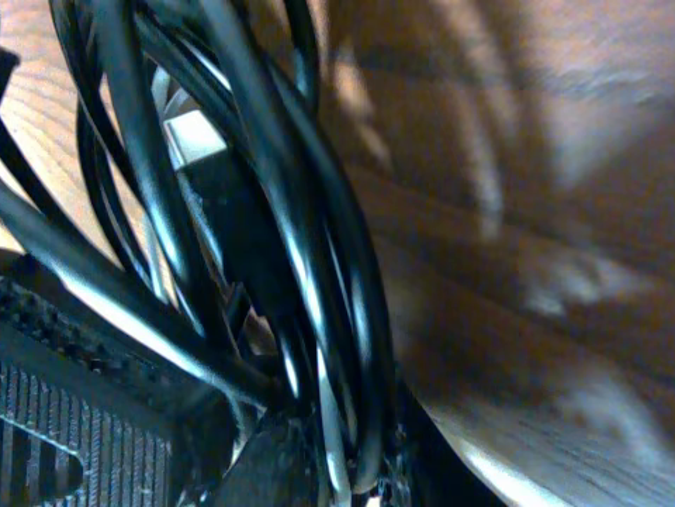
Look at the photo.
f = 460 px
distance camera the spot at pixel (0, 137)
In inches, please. roughly 4.5 in
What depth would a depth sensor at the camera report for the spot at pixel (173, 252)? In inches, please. roughly 2.7 in
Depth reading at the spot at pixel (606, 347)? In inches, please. roughly 2.5 in
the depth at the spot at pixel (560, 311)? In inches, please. roughly 2.6 in
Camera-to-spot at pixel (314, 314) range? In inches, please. roughly 2.7 in
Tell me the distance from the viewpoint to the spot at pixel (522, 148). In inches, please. roughly 2.4 in
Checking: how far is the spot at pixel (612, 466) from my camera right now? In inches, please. roughly 2.7 in
